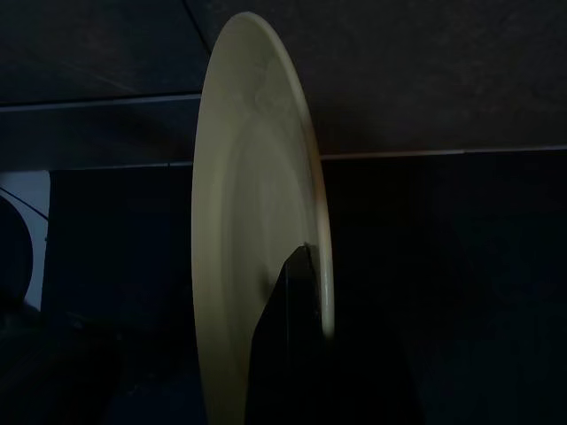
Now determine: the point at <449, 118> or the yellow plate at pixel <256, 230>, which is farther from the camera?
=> the point at <449, 118>
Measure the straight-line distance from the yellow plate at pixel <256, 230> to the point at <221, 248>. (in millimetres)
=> 46 millimetres
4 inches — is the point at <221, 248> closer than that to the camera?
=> no
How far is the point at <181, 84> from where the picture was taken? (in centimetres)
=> 31.1 centimetres
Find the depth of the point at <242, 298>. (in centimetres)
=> 20.4 centimetres
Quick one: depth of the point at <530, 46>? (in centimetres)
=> 25.2 centimetres
